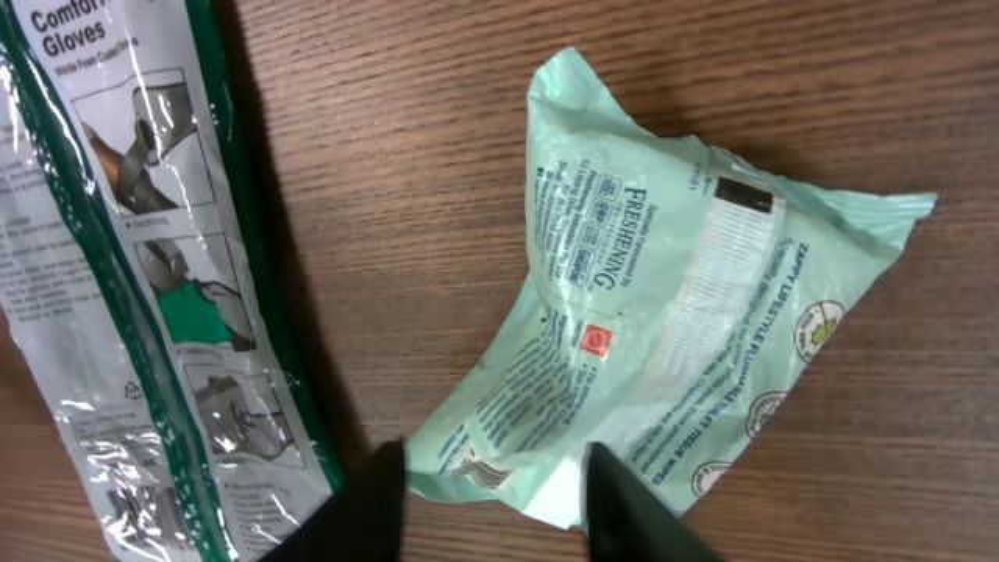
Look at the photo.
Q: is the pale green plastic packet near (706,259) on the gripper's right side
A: Yes
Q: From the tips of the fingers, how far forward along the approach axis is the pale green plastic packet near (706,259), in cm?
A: 1.4 cm ahead.
